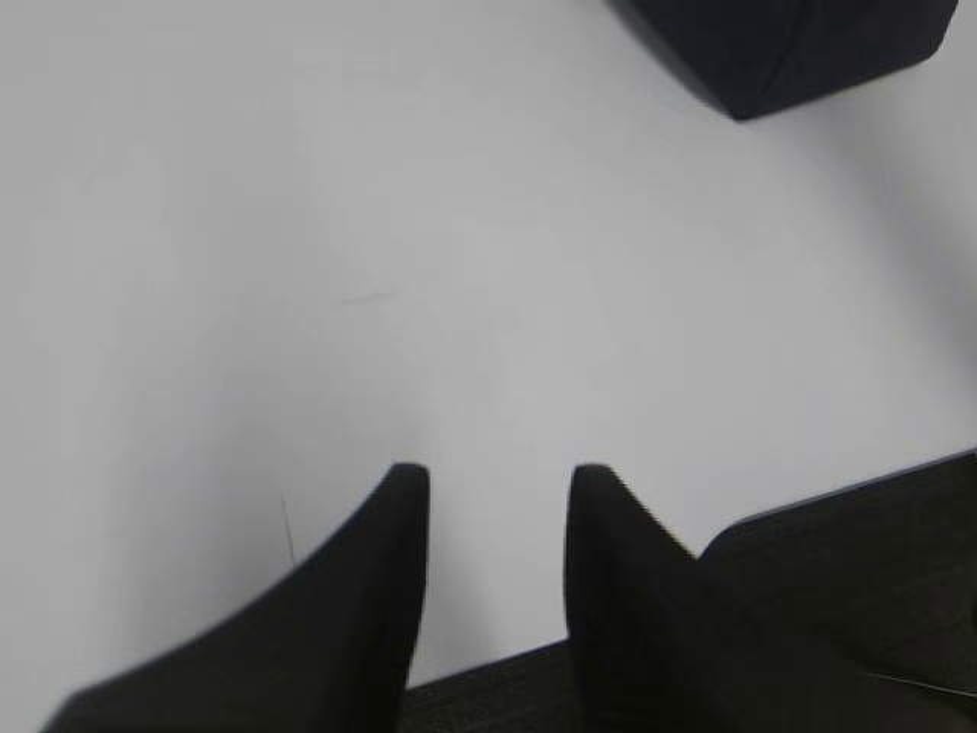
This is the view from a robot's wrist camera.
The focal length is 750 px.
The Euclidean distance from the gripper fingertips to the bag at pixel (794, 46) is three hundred seventy-two millimetres.
